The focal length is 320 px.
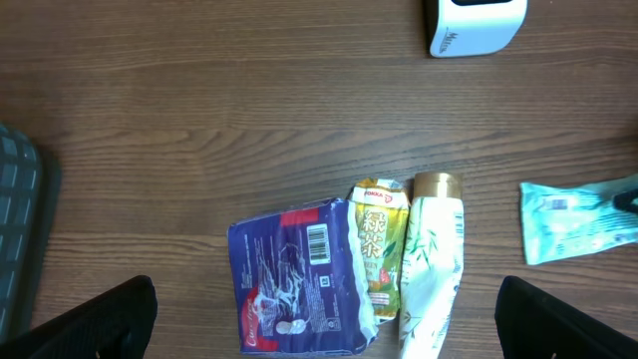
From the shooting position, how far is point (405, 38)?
0.39 meters

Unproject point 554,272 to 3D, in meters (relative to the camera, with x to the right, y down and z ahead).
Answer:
(0.251, 0.099, 0.343)

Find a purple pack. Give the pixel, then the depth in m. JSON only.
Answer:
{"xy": [298, 279], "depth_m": 0.273}

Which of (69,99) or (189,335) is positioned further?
(69,99)

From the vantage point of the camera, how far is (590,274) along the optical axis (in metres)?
0.34

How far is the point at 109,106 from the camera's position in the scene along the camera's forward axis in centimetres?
39.8

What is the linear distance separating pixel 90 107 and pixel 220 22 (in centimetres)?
19.4

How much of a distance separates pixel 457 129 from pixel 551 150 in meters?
0.11

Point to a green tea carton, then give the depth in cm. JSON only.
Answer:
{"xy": [379, 248], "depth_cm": 30.8}

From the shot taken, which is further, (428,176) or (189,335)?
(189,335)

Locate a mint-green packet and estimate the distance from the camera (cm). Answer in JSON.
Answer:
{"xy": [572, 219], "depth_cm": 34.4}

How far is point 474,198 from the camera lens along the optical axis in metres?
0.36

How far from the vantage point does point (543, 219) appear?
1.141 ft

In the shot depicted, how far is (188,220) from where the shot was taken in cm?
37.1

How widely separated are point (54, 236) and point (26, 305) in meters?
0.07

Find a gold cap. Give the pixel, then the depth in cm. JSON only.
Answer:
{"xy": [437, 185], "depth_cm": 31.8}

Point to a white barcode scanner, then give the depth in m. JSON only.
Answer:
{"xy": [477, 24], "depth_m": 0.331}

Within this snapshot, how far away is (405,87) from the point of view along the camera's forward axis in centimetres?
38.2

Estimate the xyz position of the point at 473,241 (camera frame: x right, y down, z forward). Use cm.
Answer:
(16.7, 6.7, 35.2)

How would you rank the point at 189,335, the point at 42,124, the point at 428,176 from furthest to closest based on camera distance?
the point at 42,124
the point at 189,335
the point at 428,176

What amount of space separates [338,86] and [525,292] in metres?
0.34

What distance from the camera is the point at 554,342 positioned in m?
0.07
